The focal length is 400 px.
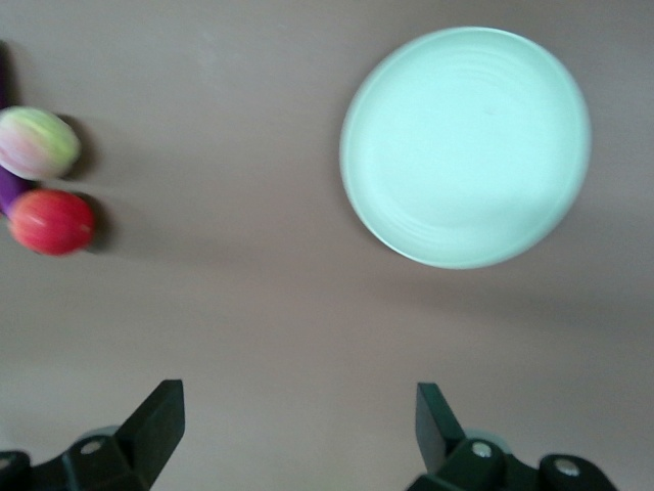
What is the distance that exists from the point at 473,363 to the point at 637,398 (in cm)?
18.5

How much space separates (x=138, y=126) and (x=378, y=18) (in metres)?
0.287

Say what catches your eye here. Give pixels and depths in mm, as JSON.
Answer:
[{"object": "green plate", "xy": [466, 146], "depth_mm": 395}]

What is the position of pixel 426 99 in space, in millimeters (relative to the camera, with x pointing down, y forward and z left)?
(-144, 386, -95)

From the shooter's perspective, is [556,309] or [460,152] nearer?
[460,152]

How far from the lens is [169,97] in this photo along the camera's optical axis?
0.433 meters

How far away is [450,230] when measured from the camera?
0.423 m

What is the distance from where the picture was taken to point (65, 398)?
597 millimetres

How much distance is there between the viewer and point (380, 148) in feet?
1.333

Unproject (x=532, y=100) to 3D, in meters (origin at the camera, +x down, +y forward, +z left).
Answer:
(-0.138, 0.369, -0.191)

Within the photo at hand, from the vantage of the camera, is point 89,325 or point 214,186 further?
point 89,325

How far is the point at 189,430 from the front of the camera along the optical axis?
57.7 centimetres

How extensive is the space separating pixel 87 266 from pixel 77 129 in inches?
6.90

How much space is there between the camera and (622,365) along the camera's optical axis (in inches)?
17.37

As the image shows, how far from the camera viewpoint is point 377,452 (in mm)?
534

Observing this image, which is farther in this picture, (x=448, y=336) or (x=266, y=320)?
(x=266, y=320)

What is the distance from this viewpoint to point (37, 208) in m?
0.432

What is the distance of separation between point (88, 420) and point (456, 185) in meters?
0.634
